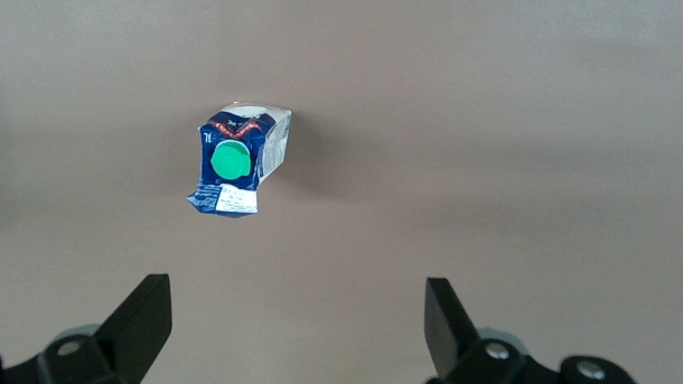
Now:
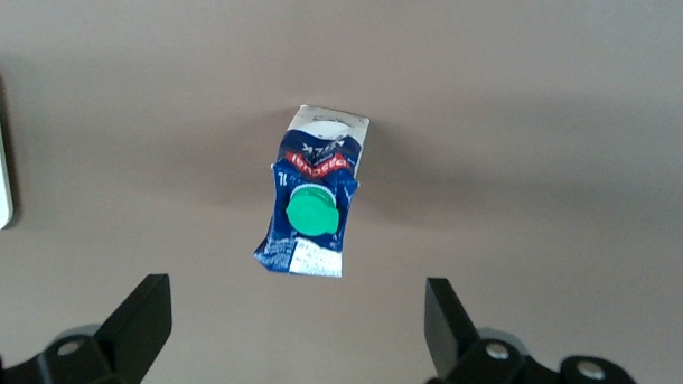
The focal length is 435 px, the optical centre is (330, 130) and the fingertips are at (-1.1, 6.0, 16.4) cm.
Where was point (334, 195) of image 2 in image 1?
[247, 147]
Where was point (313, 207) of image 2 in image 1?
[231, 156]
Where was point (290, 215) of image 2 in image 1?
[214, 164]
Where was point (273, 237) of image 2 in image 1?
[201, 182]
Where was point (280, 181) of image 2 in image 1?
[205, 139]
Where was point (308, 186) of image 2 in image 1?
[227, 141]
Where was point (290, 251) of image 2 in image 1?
[216, 195]
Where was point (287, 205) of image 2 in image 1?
[211, 156]
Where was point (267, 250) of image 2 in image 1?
[197, 193]
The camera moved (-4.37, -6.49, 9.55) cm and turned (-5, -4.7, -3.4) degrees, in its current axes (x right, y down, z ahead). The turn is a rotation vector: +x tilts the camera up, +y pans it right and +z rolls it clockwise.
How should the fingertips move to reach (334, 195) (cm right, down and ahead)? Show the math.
Match in image 1: (247, 147)
Lens distortion: small
Corrected for the turn = (247, 147) rotated by (5, 4.7, 3.4) degrees = (284, 105)
Parallax in y = 105 − 195 = -90 px
Pixels from centre = 105 − 130 = -25 px
Depth = (focal length × move down − pixels from centre × move ahead) / parallax = (435 × (-6.49) − (-25) × 9.55) / (-90) = (-2823.15 − (-238.75)) / (-90) = -2584.4 / (-90) = 28.7 cm
Right of the camera = (x − centre x) × depth / focal length = (334 − 330) × 28.7 / 435 = 0.3 cm
Down from the camera = (y − centre y) × depth / focal length = (195 − 130) × 28.7 / 435 = 4.3 cm
From the fingertips = (right, down, depth) − fingertips = (0.3, 4.3, 28.7) − (-1.1, 6.0, 16.4) = (1.4, -1.7, 12.3) cm
Between the fingers? no
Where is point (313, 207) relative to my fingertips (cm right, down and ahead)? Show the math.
Match in image 1: (231, 156)
Lens distortion: small
Corrected for the turn = (231, 156) rotated by (5, 4.7, 3.4) degrees = (268, 113)
Parallax in y = 113 − 207 = -94 px
Pixels from centre = 113 − 130 = -17 px
Depth = (focal length × move down − pixels from centre × move ahead) / parallax = (435 × (-6.49) − (-17) × 9.55) / (-94) = (-2823.15 − (-162.35)) / (-94) = -2660.8 / (-94) = 28.3 cm
Right of the camera = (x − centre x) × depth / focal length = (313 − 330) × 28.3 / 435 = -1.1 cm
Down from the camera = (y − centre y) × depth / focal length = (207 − 130) × 28.3 / 435 = 5.0 cm
From the fingertips = (right, down, depth) − fingertips = (-1.1, 5.0, 28.3) − (-1.1, 6.0, 16.4) = (0.0, -1.0, 11.9) cm
Between the fingers? no
